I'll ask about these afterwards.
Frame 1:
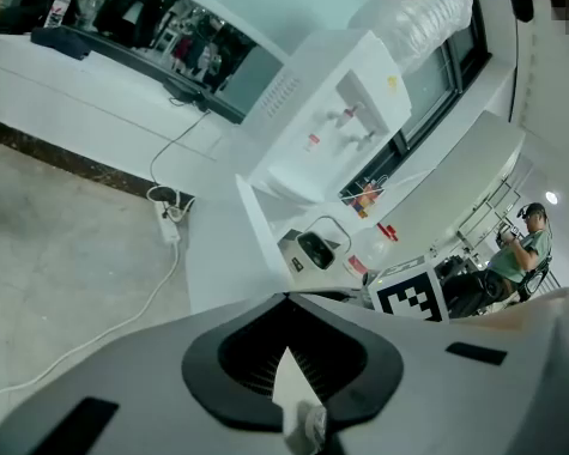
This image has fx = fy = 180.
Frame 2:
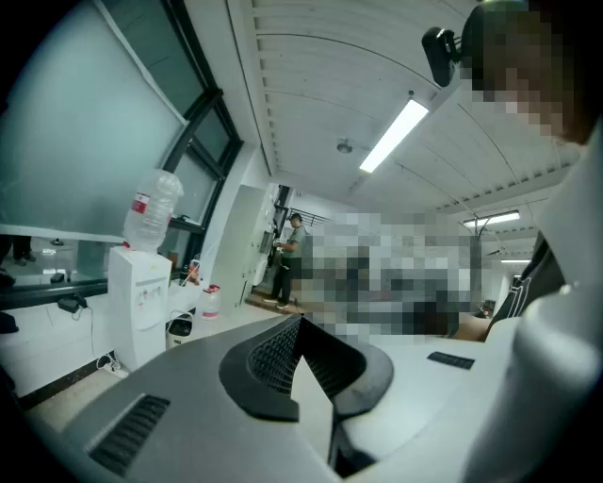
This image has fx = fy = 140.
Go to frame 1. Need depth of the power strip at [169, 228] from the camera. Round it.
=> 62 centimeters.
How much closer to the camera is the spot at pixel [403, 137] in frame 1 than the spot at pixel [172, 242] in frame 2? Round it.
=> 30 centimeters.
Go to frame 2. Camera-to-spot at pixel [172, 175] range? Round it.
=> 61 centimeters.
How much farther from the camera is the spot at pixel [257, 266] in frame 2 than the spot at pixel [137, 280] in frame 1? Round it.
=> 213 centimeters.
